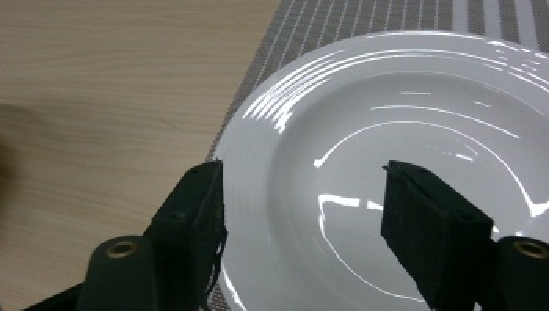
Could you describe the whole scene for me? A shiny, pale round plate with nothing on it sits on a grey striped placemat, which lies on a light wood-look surface. Two dark gripper fingers reach in from the bottom of the view, and bright curved reflections show on the plate.
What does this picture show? It shows a robot gripper's black fingers over an empty, glossy white plate on a grey placemat.
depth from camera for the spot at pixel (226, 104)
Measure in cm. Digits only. 26.0
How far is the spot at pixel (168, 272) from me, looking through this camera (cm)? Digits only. 7.0
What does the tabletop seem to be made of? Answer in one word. Wood
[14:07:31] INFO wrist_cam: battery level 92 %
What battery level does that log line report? The log line reports a battery level of 92 %.
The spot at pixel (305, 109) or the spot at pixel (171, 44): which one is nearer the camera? spot at pixel (305, 109)
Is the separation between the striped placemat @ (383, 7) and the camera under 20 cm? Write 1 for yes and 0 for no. 0
